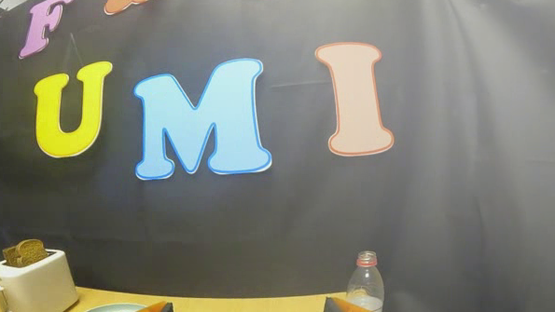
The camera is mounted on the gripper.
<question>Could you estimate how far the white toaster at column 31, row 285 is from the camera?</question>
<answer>The white toaster at column 31, row 285 sits about 0.417 m away.</answer>
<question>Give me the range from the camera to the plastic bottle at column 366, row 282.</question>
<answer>0.401 m.</answer>
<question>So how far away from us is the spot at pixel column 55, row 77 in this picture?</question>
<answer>I'd estimate 0.727 m.</answer>
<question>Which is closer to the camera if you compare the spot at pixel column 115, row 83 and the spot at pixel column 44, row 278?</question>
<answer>Closer: the spot at pixel column 44, row 278</answer>
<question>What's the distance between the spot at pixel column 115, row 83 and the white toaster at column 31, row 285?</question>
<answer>It's about 0.639 m.</answer>
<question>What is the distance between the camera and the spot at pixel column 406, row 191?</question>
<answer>0.673 m.</answer>
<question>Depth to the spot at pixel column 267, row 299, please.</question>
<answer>Roughly 0.666 m.</answer>
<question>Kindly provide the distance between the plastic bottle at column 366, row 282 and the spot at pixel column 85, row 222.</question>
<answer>0.737 m</answer>
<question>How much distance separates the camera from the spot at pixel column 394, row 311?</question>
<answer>The spot at pixel column 394, row 311 sits about 0.653 m away.</answer>
